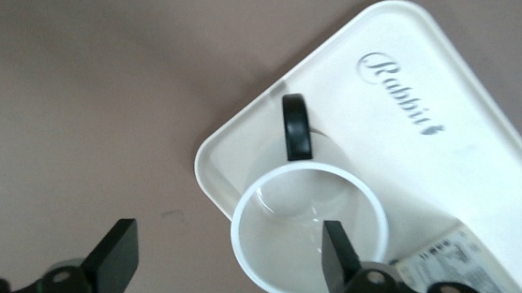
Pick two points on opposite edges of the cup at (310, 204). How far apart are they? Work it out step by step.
Real size ≈ 9.0 cm
Opposite edges: (237, 259), (352, 173)
Apparent size = √((352 - 237)² + (259 - 173)²) = 144 px
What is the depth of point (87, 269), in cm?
11.7
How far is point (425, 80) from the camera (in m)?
0.28
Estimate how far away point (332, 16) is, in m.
0.28
